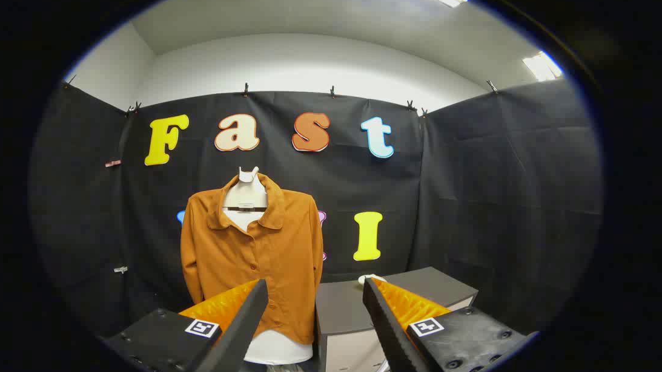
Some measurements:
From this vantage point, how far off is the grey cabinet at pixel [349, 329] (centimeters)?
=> 36.3 centimeters
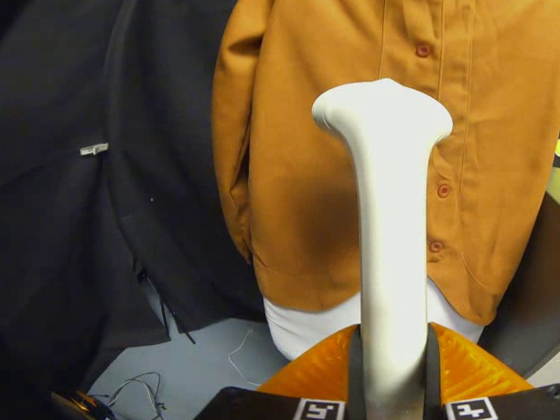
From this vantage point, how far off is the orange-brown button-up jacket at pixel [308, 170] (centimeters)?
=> 33.2 centimeters
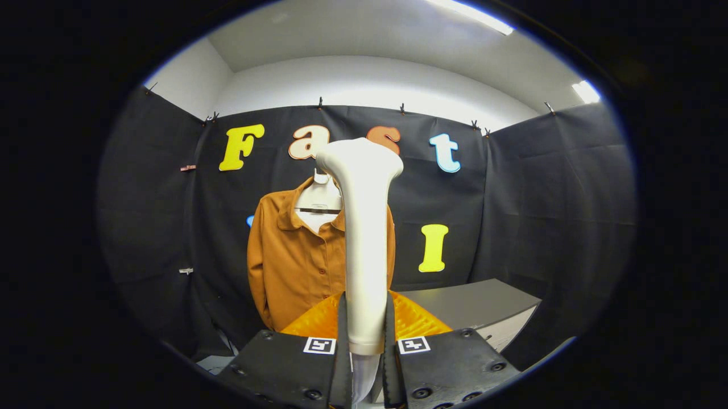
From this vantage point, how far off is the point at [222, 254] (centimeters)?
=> 76.5 centimeters
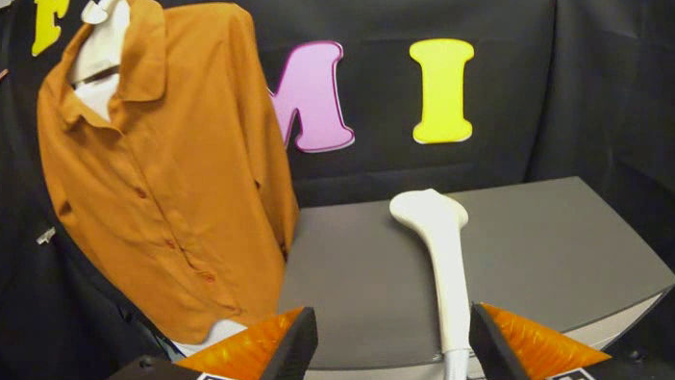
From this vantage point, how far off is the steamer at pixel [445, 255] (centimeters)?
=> 33.9 centimeters
